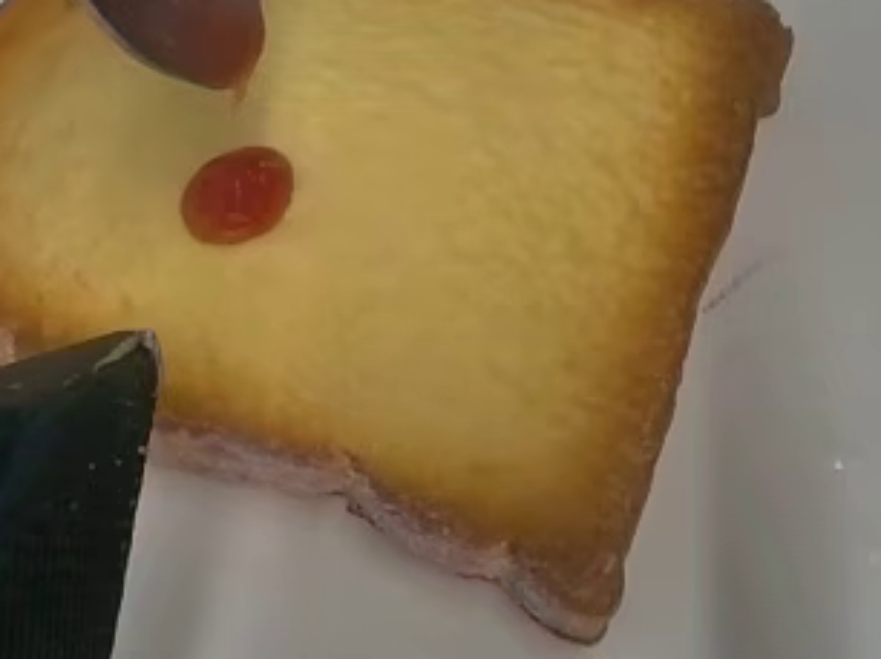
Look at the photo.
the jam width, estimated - 0.017 m.
